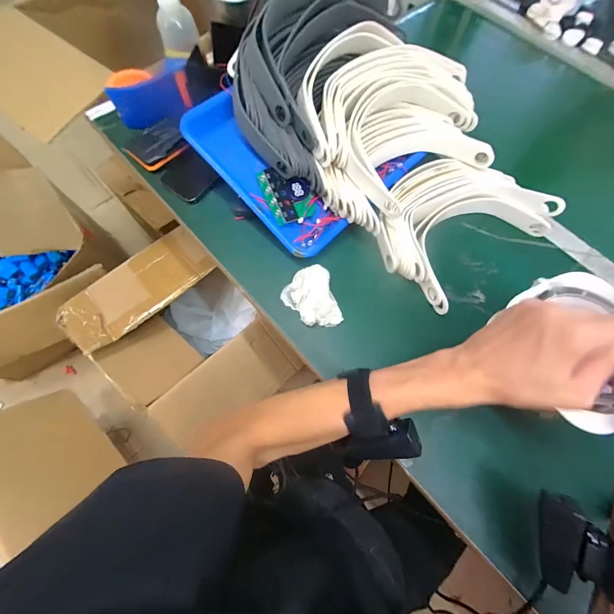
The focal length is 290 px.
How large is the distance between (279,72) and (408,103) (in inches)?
8.05

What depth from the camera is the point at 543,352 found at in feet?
0.677

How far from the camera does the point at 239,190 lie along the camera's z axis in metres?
0.378

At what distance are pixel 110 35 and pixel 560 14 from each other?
106.1 cm

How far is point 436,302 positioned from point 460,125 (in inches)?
11.09

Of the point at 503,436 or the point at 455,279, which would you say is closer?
the point at 503,436

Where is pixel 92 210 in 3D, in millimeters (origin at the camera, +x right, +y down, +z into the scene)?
(-925, -416, 1232)

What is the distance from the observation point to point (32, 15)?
0.576m

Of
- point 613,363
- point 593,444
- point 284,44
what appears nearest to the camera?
point 613,363

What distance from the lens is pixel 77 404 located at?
0.733m

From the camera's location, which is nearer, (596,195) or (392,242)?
(392,242)

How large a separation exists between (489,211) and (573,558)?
406 millimetres

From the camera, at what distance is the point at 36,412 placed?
2.212ft

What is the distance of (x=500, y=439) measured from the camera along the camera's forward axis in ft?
1.086

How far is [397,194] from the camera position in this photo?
1.344 ft

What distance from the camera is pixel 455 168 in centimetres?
43.2

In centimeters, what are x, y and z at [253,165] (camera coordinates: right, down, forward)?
(-7.8, -20.7, 41.8)

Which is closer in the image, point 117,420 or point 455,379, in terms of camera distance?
point 455,379

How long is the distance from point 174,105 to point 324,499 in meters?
0.649

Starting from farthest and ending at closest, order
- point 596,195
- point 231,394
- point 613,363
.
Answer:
point 596,195 → point 231,394 → point 613,363

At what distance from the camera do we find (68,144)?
1.086 m

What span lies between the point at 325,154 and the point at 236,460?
364 millimetres

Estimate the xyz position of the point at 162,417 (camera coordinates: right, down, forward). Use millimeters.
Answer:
(-323, 246, 638)
